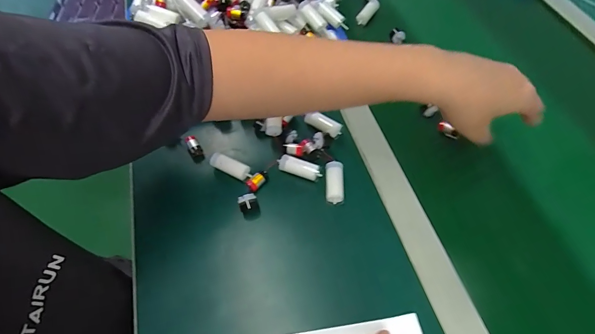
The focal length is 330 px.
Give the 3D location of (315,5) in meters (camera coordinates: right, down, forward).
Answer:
(0.029, -0.257, 0.529)

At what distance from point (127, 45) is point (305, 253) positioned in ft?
0.891

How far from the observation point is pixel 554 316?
48.9cm

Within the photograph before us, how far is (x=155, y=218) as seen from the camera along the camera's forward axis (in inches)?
16.03

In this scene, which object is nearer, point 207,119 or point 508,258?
point 207,119

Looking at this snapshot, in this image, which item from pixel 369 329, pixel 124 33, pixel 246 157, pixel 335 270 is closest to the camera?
pixel 124 33

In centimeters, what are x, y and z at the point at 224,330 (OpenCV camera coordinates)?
(-7.3, 16.3, 33.0)

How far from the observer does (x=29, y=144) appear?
217 millimetres

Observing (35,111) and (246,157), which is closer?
(35,111)

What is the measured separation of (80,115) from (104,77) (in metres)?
0.032

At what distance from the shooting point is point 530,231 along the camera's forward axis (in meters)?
0.521

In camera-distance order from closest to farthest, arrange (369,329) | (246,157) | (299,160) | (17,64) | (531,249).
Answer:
(17,64) < (369,329) < (299,160) < (246,157) < (531,249)

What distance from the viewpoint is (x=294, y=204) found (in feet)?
1.356

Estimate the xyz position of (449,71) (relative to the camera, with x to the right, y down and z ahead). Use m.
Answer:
(0.135, -0.085, 0.294)

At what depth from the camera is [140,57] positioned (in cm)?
26.4

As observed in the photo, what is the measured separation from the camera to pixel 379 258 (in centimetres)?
37.5

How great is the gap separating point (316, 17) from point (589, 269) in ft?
1.789

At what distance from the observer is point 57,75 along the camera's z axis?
0.217 meters

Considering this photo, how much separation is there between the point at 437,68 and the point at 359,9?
0.388 m

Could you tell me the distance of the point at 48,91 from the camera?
215 mm

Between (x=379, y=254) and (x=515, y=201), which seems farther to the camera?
(x=515, y=201)

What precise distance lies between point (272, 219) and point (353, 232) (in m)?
0.101

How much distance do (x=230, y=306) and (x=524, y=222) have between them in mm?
467
